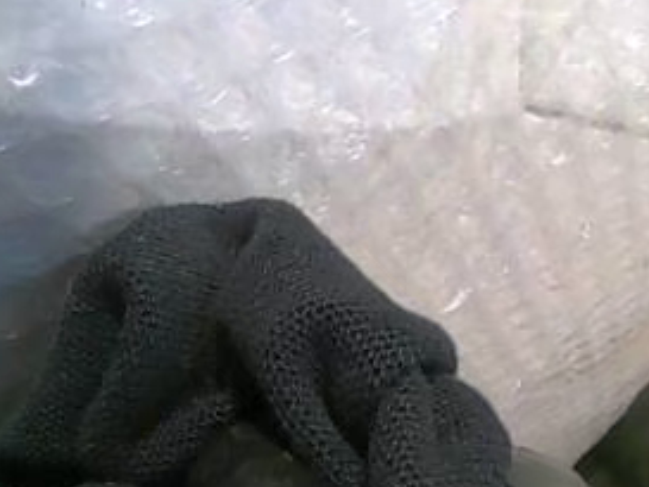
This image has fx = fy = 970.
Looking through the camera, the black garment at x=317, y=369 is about 8.0 centimetres away.
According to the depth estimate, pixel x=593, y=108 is 14.6 centimetres from the camera.
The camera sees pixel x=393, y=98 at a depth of 11.8 centimetres.
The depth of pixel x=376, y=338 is 7.9 centimetres.
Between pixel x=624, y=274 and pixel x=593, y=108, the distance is 6.7 centimetres.
